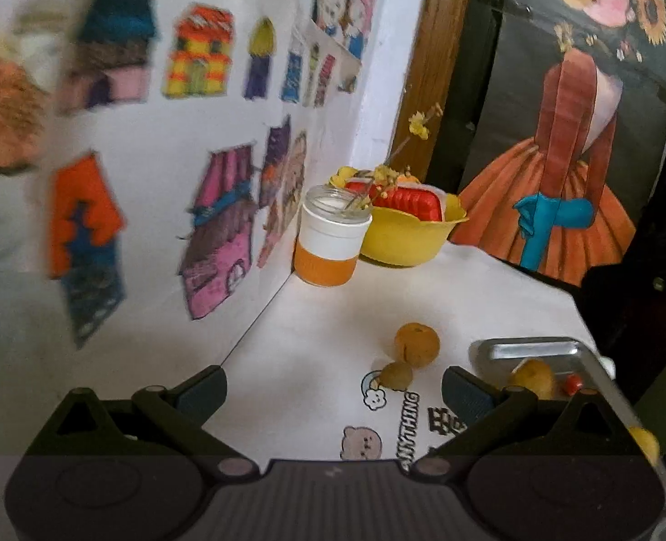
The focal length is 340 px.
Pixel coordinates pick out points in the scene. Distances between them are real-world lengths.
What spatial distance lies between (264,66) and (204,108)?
5.7 cm

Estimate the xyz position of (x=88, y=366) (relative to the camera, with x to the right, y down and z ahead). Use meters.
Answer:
(-0.114, 0.043, 0.122)

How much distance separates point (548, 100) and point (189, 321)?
2.912ft

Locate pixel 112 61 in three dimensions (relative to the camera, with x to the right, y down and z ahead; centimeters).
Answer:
(-8.0, -7.8, 8.6)

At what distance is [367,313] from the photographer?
0.390 metres

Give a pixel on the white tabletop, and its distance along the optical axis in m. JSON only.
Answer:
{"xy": [491, 290], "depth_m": 0.505}

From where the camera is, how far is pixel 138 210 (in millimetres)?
132

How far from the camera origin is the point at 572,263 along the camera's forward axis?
2.649 feet

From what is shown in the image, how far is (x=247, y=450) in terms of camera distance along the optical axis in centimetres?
21.3

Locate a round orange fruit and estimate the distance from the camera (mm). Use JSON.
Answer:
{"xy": [416, 343], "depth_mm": 307}

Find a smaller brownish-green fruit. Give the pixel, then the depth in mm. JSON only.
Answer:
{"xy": [396, 375], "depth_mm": 287}

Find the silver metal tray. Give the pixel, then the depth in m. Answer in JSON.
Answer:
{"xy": [532, 348], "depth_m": 0.362}

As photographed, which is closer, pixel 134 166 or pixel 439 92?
pixel 134 166

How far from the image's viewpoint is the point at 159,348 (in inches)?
6.82

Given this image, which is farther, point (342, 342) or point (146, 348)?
point (342, 342)

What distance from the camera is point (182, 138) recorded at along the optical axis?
0.140 metres

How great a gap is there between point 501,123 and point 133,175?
0.823 m

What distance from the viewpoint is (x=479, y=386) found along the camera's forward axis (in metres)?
0.112

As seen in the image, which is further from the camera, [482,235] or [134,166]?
[482,235]

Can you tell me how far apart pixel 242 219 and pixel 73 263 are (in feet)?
0.426

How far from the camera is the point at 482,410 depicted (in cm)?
10.2
